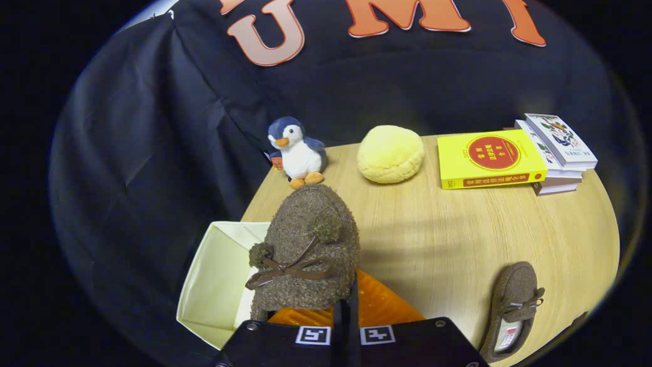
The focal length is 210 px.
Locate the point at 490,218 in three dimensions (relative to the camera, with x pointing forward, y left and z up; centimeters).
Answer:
(31.8, -33.5, -8.0)

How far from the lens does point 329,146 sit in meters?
0.876

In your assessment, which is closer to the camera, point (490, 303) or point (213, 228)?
point (490, 303)

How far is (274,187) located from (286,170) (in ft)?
0.326

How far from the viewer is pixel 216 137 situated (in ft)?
2.808

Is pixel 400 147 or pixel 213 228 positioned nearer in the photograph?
pixel 213 228

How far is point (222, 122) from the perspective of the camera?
86.2cm

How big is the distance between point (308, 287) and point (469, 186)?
438 mm

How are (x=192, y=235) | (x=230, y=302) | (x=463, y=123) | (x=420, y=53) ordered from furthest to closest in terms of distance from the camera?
(x=192, y=235) → (x=463, y=123) → (x=420, y=53) → (x=230, y=302)

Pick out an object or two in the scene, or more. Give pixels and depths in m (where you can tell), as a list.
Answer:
- yellow round cushion (390,153): 0.436 m
- plush penguin (295,152): 0.572 m
- wooden tabletop (441,237): 0.347 m
- storage box (215,281): 0.332 m
- brown fuzzy shoe (306,255)

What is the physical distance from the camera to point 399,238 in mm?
386

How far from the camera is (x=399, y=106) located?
0.610 m

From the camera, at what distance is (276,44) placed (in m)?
0.573

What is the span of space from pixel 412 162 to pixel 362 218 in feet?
0.615

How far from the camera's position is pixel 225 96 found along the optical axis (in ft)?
2.720

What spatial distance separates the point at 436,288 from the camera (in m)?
0.278

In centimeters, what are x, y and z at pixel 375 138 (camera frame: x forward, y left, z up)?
(47.8, -11.7, 12.5)

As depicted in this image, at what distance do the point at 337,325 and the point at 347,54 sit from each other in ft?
2.342
